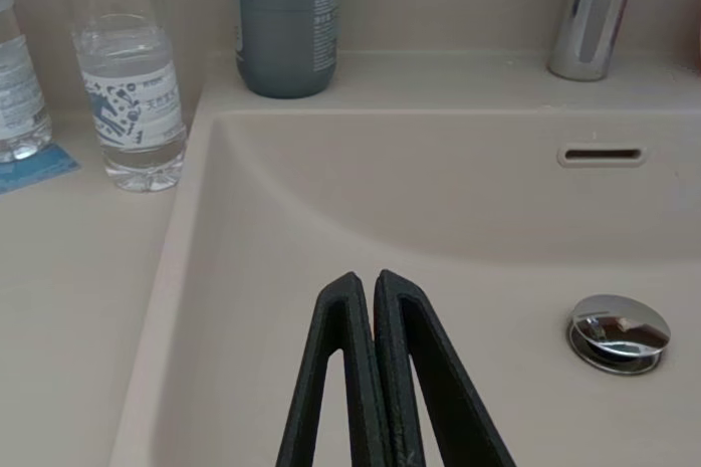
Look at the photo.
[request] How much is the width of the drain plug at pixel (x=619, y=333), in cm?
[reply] 6.3 centimetres.
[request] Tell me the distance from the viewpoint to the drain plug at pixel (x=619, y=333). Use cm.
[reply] 44.7 centimetres.
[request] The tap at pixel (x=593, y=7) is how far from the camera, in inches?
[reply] 18.4 inches.
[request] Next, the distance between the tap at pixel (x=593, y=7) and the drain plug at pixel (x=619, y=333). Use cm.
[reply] 23.6 centimetres.
